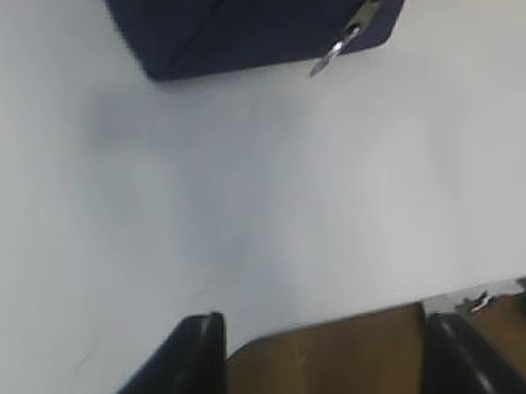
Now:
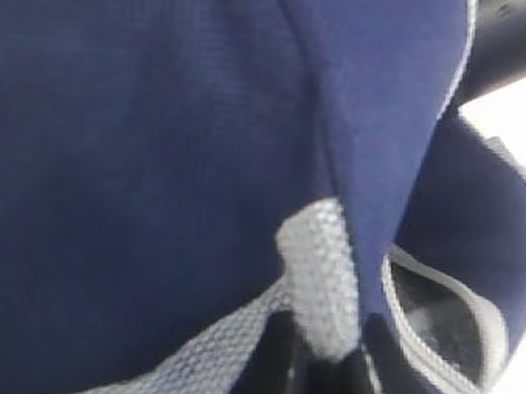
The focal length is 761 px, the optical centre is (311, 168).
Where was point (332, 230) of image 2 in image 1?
out of view
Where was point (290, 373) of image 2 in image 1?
on the gripper
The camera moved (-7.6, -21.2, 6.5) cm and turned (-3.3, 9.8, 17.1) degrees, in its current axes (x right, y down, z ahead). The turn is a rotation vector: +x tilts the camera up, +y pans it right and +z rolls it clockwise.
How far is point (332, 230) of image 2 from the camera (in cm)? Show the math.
In image 1: out of view, so can't triangulate
Depth by eye ≈ 10.1 cm
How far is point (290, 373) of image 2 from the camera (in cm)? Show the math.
In image 1: it moves with the camera, so can't triangulate
Depth by eye ≈ 9.4 cm
